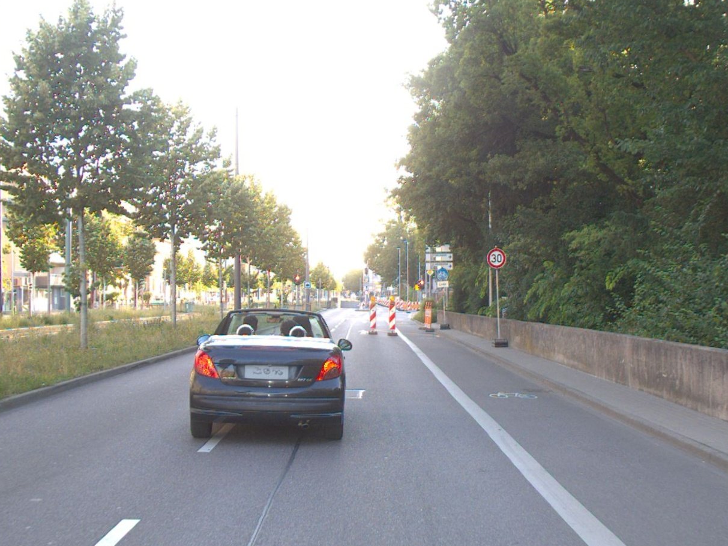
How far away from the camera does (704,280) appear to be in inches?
572

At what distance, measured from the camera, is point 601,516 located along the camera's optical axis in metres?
6.90

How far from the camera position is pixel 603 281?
21587mm

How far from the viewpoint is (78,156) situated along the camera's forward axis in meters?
20.6

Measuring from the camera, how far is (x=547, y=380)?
18373mm

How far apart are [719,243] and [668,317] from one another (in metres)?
1.50

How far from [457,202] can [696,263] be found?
27001mm

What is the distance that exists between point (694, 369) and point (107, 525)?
29.1 ft

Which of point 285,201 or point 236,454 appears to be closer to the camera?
point 236,454

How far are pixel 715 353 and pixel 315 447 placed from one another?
5404 mm

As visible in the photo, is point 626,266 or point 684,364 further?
point 626,266

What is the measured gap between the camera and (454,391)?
1646cm

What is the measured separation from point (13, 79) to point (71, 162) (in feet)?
8.44

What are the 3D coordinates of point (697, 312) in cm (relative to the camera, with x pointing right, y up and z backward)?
(501, -56, -1438)

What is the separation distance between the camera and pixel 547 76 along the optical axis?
2258 cm

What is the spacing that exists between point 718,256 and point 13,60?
48.0ft

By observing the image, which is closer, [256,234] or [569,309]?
[569,309]

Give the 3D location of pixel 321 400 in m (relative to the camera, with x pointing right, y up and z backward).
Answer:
(-0.43, -1.23, -9.77)

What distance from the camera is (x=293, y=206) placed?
61.1 meters

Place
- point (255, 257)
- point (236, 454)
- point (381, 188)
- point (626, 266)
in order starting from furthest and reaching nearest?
1. point (255, 257)
2. point (381, 188)
3. point (626, 266)
4. point (236, 454)

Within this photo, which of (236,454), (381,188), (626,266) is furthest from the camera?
(381,188)

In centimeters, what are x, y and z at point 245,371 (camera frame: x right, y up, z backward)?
(-119, -95, -976)

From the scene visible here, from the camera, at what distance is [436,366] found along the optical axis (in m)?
22.4
